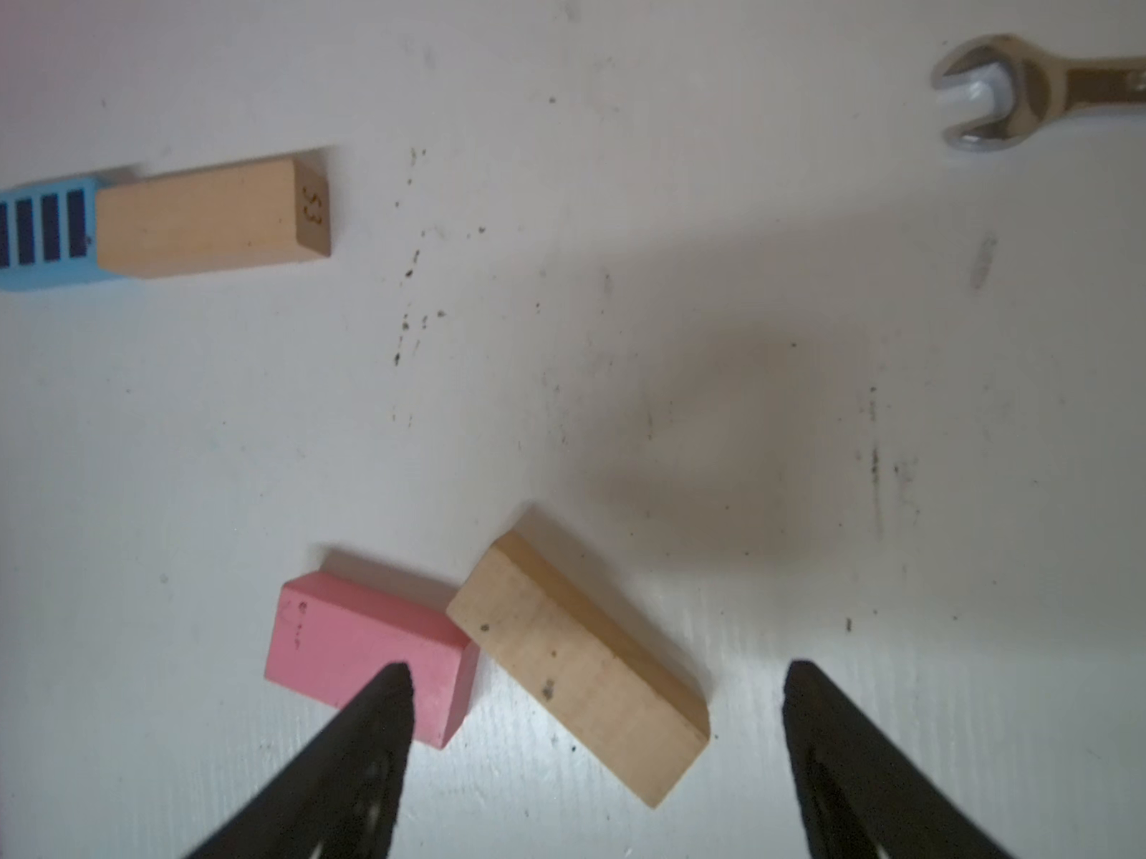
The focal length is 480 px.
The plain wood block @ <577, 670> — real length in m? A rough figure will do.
Roughly 0.08 m.
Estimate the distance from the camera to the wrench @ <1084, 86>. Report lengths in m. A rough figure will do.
Roughly 0.12 m.
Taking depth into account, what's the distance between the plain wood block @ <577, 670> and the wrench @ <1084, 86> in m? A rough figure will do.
Roughly 0.20 m.
